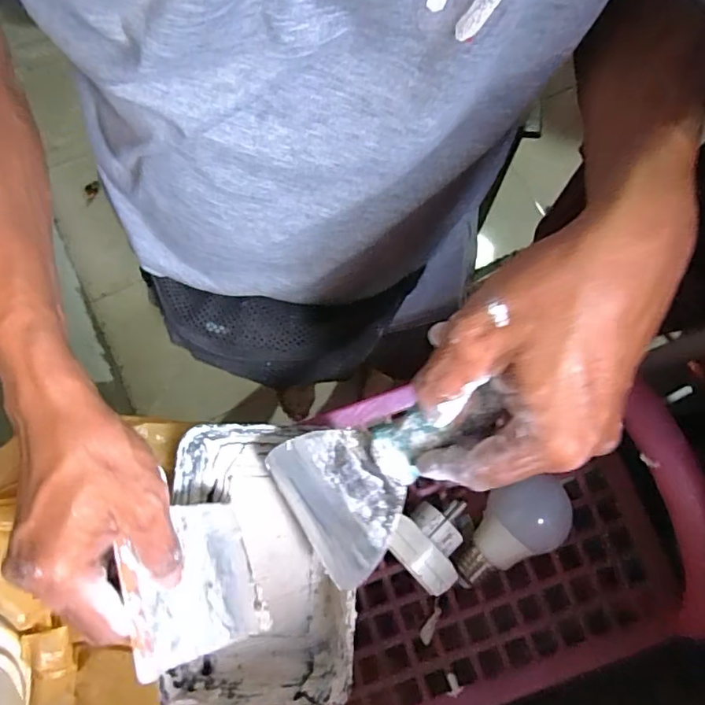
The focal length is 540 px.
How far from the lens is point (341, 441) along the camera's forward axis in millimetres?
302

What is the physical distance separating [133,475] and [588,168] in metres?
0.252

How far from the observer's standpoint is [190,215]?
32.0 centimetres

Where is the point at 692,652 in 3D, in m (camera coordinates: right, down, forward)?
(0.245, 0.217, 0.387)

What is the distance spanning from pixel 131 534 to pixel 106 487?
2.9 centimetres

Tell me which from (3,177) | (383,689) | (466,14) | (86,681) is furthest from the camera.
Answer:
(383,689)

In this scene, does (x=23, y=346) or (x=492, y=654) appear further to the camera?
(x=492, y=654)

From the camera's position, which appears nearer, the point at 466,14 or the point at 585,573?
the point at 466,14

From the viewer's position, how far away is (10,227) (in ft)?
0.905

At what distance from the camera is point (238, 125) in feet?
0.863

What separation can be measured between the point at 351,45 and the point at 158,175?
0.139 metres

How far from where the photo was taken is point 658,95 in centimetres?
22.1

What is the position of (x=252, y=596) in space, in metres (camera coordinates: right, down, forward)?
(-0.062, 0.151, 0.332)

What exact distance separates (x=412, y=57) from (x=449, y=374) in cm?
13.5

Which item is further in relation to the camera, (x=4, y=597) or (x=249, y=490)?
(x=249, y=490)

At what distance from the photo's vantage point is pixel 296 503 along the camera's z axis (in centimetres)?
34.0

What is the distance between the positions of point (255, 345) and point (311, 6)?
0.757 feet

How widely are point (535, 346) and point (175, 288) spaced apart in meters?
0.299

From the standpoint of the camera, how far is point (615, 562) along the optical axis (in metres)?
0.371

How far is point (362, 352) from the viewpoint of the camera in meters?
0.460

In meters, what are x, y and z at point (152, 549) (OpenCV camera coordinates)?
(-0.096, 0.095, 0.258)

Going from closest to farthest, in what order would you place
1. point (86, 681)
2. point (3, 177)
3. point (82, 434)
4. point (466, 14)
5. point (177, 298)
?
point (466, 14) → point (82, 434) → point (3, 177) → point (86, 681) → point (177, 298)

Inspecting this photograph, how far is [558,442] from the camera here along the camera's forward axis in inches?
7.45
